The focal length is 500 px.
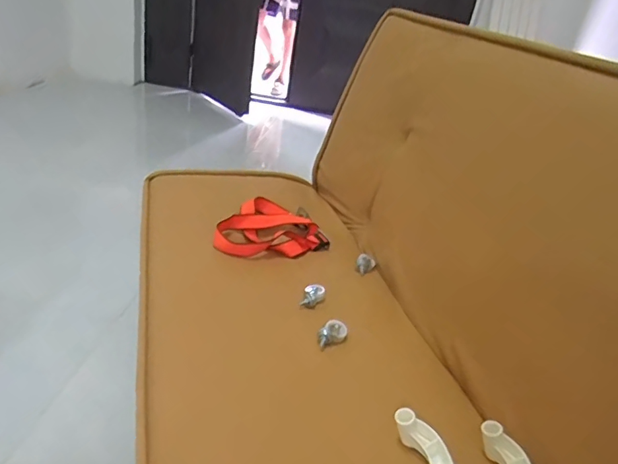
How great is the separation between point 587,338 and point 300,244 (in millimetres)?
565

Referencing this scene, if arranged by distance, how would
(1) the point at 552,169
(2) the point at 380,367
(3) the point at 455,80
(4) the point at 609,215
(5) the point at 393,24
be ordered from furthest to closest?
(5) the point at 393,24 → (3) the point at 455,80 → (2) the point at 380,367 → (1) the point at 552,169 → (4) the point at 609,215

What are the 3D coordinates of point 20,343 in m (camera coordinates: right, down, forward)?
(-0.696, 0.269, 1.151)

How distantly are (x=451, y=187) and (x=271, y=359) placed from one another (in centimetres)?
45.8

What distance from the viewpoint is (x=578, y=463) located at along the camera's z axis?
0.649m

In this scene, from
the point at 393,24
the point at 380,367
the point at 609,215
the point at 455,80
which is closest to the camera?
the point at 609,215

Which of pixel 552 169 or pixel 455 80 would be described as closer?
pixel 552 169

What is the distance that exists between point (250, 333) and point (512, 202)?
0.472m

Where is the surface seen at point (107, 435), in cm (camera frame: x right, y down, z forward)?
(-39.8, 40.2, 95.5)

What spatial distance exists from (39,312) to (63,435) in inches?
15.44

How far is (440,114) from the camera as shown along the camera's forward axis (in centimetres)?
100.7

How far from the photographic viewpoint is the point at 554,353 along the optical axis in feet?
2.328

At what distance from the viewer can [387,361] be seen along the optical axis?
0.836 metres

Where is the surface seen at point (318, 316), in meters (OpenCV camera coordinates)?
(0.016, 0.150, 0.892)

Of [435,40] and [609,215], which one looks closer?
[609,215]

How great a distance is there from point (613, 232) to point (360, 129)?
0.708m

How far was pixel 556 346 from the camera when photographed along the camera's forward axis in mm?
710

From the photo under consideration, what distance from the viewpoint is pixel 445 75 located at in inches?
39.85

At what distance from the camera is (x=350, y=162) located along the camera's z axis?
49.88 inches

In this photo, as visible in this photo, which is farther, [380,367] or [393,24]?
[393,24]

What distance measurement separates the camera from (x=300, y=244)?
107.9 cm

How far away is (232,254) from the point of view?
3.381 feet

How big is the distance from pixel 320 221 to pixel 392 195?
0.242 meters
